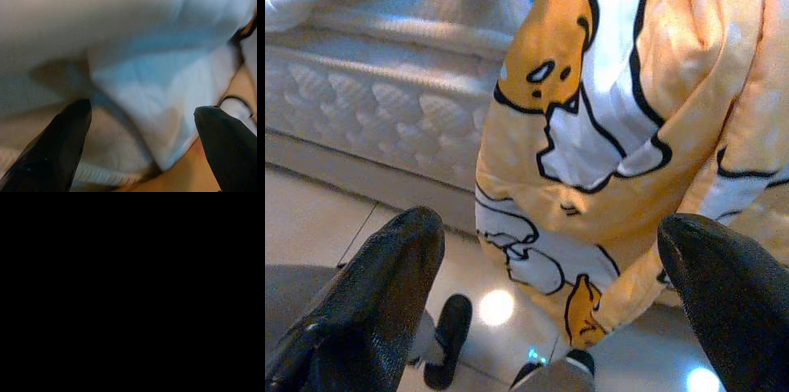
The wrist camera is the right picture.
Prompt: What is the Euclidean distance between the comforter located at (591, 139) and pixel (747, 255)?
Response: 6.5 inches

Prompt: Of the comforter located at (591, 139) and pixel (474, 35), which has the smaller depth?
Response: the comforter located at (591, 139)

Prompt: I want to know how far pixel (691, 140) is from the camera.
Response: 7.3 inches

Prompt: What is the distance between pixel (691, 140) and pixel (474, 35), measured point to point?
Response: 8.1 inches

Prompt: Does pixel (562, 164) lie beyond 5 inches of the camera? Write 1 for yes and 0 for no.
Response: 1

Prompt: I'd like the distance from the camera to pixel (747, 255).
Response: 2.7 inches

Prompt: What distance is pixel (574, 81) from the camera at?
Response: 9.3 inches

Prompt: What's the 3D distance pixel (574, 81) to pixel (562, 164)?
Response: 2.9 inches

